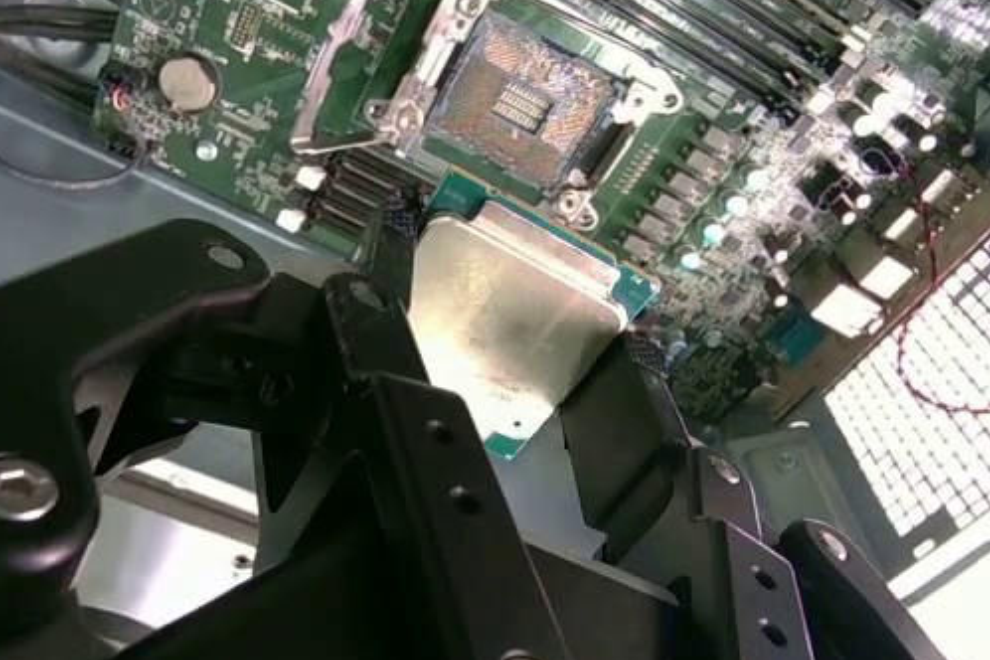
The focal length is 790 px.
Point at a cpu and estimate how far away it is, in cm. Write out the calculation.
Pixel: (513, 303)
Opposite edges: (419, 237), (582, 377)
Apparent size = sqrt((582 - 419)^2 + (377 - 237)^2) = 215 px
Actual size: about 4.1 cm
Distance = focal length * actual size / apparent size = 790 * 4.1 / 215 = 15.1 cm
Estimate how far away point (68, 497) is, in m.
0.064
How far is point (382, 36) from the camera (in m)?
0.280
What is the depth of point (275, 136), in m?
0.304
